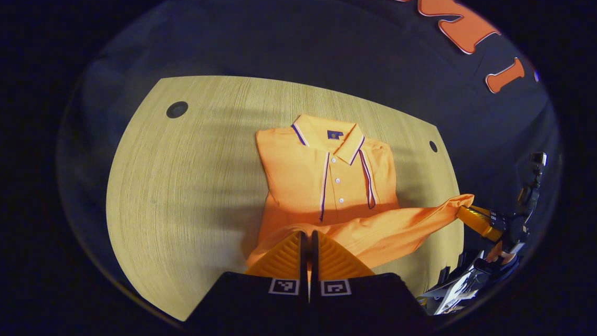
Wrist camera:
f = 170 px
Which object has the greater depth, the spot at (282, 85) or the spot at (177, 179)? the spot at (282, 85)
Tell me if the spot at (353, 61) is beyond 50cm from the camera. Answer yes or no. no
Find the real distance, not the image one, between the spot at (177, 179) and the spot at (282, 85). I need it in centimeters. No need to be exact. 38cm
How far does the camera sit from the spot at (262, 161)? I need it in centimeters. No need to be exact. 31cm
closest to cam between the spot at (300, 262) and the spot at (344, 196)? the spot at (300, 262)
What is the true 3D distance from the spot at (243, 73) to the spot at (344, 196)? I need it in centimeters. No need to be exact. 44cm
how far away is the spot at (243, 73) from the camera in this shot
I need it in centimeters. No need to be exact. 38cm
